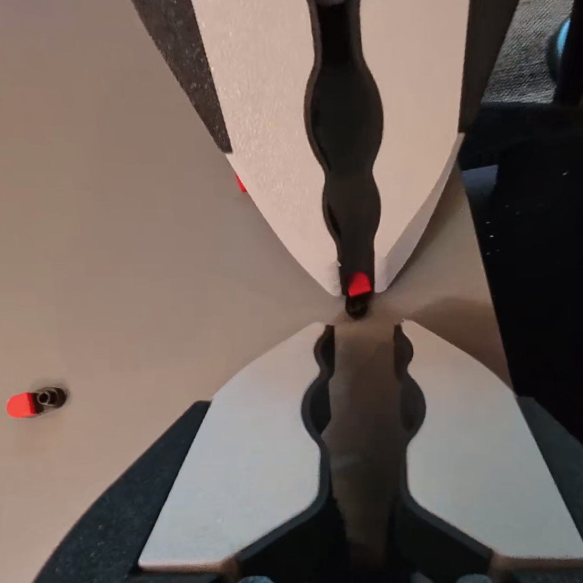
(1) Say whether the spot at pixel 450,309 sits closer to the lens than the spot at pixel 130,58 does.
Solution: yes
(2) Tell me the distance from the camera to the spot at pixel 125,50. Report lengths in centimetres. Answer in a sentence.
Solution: From the lens, the spot at pixel 125,50 is about 20.2 cm away.
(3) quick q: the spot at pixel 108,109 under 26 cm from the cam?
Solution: yes
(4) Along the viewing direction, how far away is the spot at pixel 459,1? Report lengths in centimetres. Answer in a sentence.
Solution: Looking through the camera, the spot at pixel 459,1 is about 10.6 cm away.
